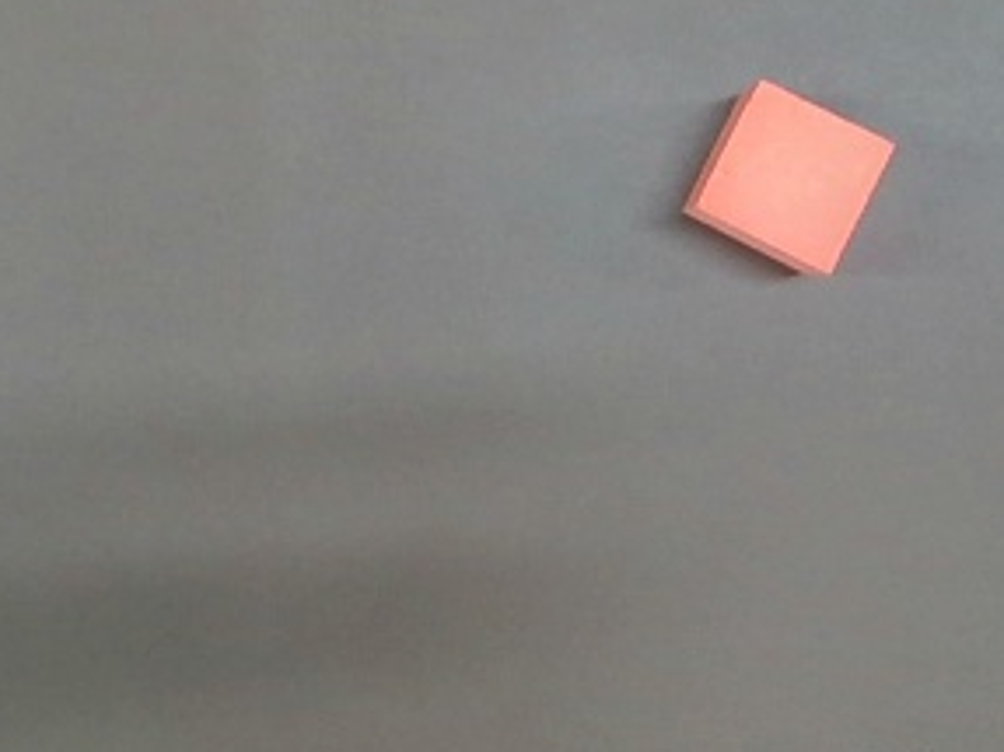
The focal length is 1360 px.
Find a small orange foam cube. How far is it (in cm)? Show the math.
Position in the image: (788, 183)
Edge pixels: (719, 143), (863, 215)
Span in the image = sqrt((863 - 719)^2 + (215 - 143)^2) = 161 px
Real span ≈ 6.5 cm
Depth = focal length * real span / span in the image = 1360 * 6.5 / 161 = 54.9 cm
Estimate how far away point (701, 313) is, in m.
0.612
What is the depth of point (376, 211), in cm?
61.3
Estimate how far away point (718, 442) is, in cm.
61.5
